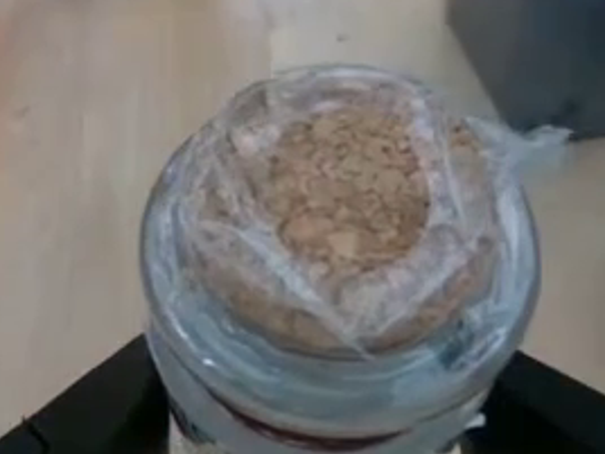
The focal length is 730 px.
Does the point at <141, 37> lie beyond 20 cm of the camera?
Yep.
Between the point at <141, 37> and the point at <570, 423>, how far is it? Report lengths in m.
That's roughly 0.348 m.
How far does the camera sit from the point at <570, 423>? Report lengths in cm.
Its depth is about 7.7 cm.
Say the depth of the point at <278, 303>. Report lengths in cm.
Close to 6.0 cm.
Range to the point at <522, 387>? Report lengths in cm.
That's 8.7 cm.
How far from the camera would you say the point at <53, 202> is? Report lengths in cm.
The depth is 30.2 cm.
